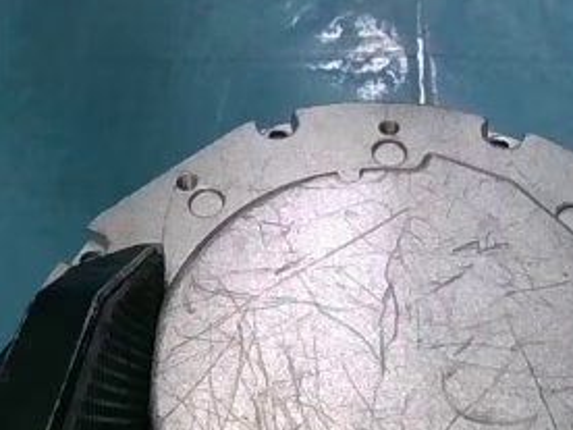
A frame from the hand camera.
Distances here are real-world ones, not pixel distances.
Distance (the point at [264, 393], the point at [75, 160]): 0.121 m
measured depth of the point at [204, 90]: 0.204 m
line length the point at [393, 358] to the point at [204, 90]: 0.129 m
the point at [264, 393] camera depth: 0.086 m
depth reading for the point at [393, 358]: 0.088 m
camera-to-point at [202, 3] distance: 0.226 m
